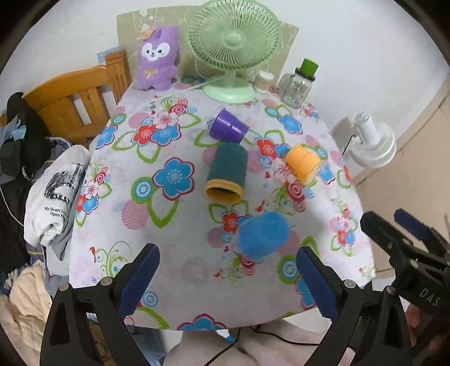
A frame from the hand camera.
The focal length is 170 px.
Would choosing the blue cup near (263,234) be an error if the request was for whichever of the blue cup near (263,234) and the purple plush is further left in the image?
1. yes 2. no
Answer:
1. yes
After a horizontal flip of the image, would the purple plush sit on the left side of the blue cup near (263,234)?
1. no 2. yes
Answer:
1. no
If the camera may only move in a straight line, which of the blue cup near (263,234) or the purple plush is the shorter trip to bump?
1. the purple plush 2. the blue cup
Answer:
2. the blue cup
In a depth map where nearer surfaces are rendered brighter, which of the purple plush or the blue cup near (263,234) would appear brighter?
1. the purple plush 2. the blue cup
Answer:
2. the blue cup
